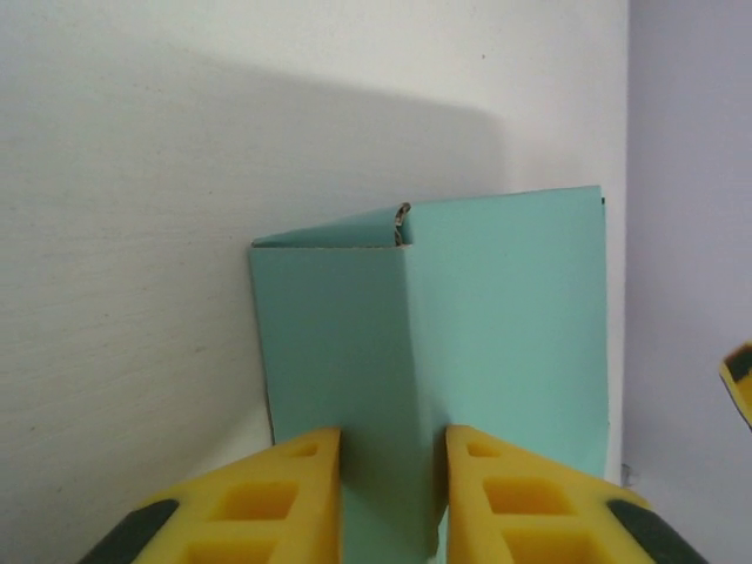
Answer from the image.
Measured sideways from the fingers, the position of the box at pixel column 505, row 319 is 3.0 cm to the right.
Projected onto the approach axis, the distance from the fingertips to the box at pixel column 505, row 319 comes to 3.0 cm.
